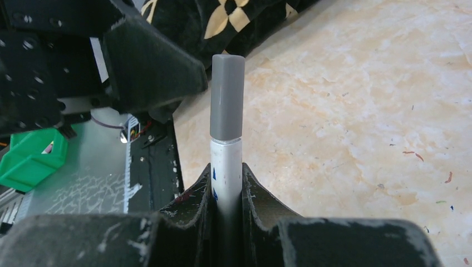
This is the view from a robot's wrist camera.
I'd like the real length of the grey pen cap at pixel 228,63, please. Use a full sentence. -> The actual length of the grey pen cap at pixel 228,63 is close to 2.9 centimetres.
